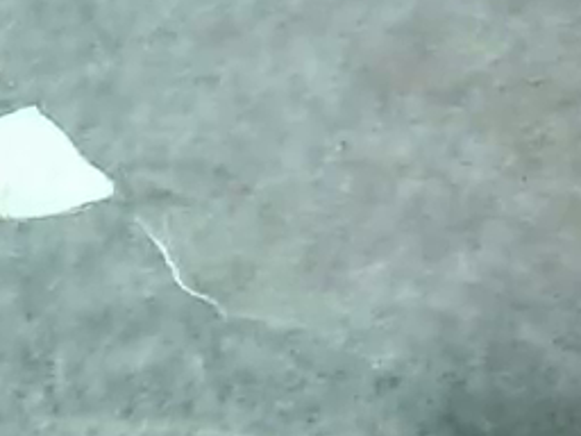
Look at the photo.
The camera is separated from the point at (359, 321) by 161 mm.
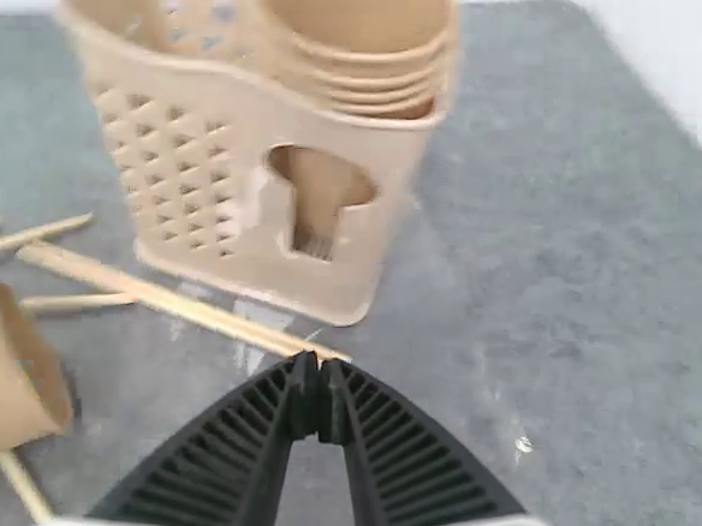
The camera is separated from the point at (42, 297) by 299 mm.
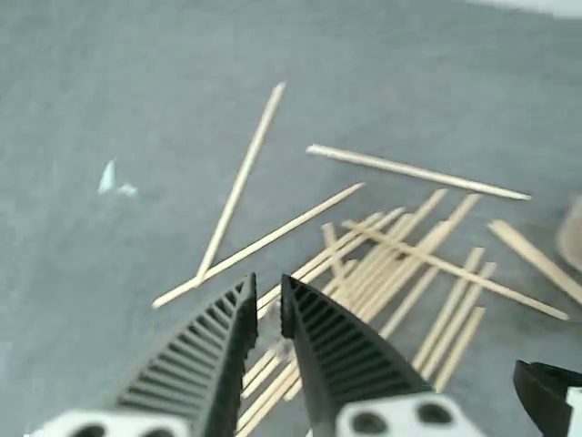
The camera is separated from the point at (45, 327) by 275 mm.
